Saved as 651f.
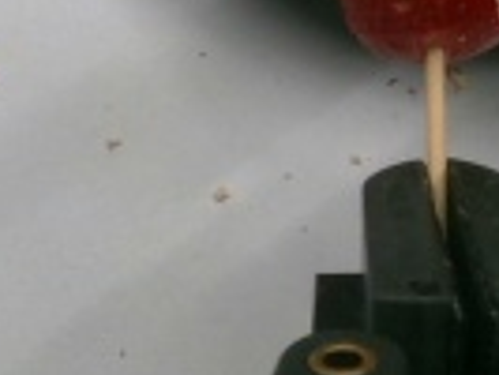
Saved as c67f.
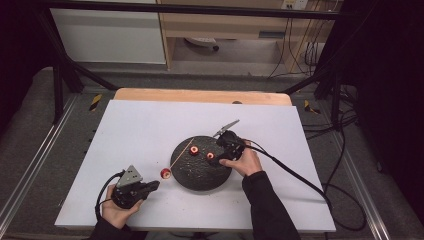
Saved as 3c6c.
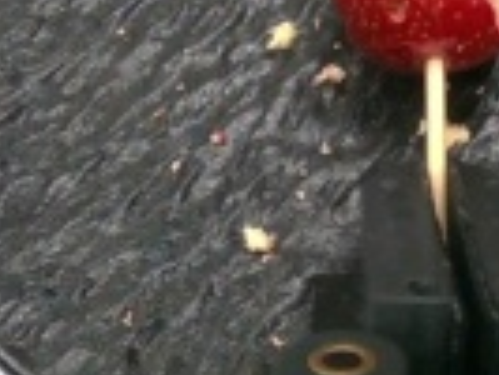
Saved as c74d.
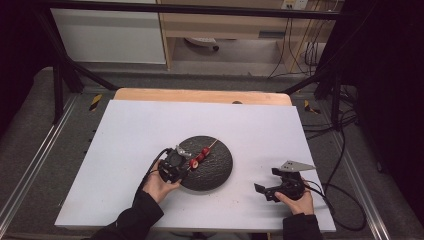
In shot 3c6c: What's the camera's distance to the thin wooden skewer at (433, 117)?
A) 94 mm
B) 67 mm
A) 94 mm
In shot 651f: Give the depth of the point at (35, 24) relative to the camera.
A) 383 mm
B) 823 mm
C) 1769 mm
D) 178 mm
D) 178 mm
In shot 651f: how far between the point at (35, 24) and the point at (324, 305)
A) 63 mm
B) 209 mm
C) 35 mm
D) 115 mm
D) 115 mm
